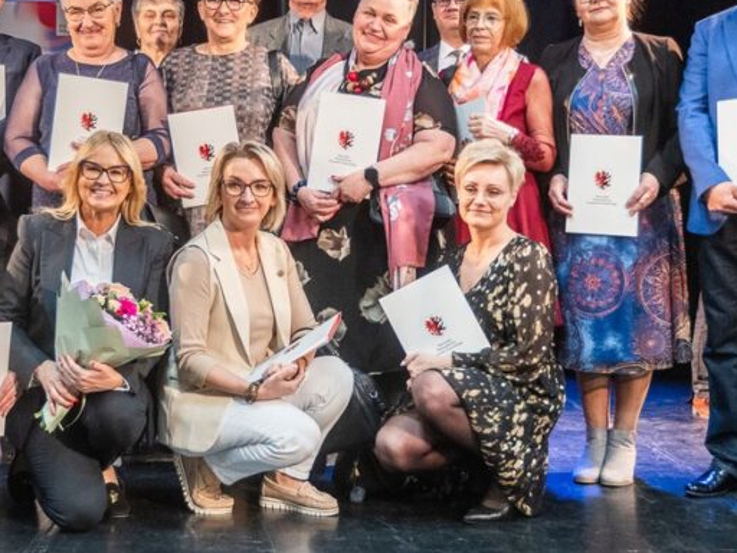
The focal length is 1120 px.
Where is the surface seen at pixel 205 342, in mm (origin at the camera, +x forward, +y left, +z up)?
(3226, 471, -188)

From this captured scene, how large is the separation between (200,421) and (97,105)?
1129 millimetres

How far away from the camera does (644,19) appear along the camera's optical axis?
6.54 m

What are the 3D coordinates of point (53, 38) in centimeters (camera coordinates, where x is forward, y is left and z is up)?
(669, 191, 145)

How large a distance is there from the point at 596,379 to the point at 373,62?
1.28m

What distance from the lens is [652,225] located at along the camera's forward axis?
3.65 m

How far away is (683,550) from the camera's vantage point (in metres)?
2.95

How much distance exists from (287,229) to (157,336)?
29.6 inches

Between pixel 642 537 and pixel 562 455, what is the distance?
1.29 metres

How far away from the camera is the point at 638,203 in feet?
11.7

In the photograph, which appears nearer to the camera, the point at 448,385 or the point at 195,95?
the point at 448,385

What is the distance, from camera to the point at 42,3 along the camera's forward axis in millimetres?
6493

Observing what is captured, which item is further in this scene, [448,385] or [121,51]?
[121,51]

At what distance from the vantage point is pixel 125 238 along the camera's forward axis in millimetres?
3325

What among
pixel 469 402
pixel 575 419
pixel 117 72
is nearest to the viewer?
pixel 469 402

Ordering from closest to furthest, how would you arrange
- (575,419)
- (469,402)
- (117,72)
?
(469,402) → (117,72) → (575,419)

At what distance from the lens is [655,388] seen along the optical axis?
21.2ft

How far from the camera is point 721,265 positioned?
11.5 feet

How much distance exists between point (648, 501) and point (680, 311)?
62cm

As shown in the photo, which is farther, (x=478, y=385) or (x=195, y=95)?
(x=195, y=95)

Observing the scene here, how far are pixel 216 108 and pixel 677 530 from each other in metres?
1.91

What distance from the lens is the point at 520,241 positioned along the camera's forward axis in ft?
10.9

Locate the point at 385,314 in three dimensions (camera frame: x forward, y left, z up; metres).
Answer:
(3.61, -0.05, -0.12)
